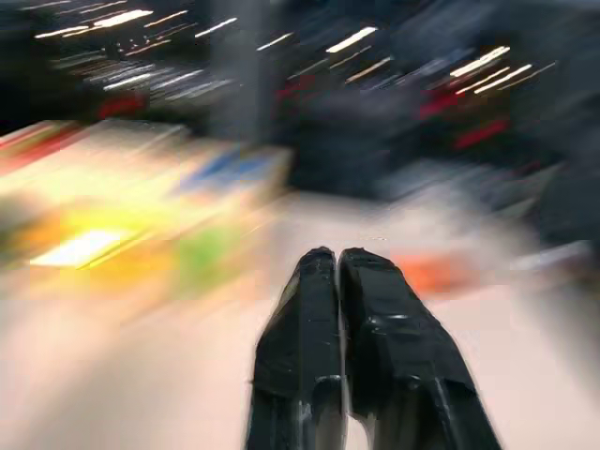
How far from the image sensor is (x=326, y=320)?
0.066 m

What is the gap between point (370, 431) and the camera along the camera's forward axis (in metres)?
0.065

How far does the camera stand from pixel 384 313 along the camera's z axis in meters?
0.067

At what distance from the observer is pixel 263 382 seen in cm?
5.9

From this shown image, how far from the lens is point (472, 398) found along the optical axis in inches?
2.27

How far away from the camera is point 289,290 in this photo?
7.9 cm

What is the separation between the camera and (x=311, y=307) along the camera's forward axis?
0.224 ft

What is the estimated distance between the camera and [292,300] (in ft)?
0.237
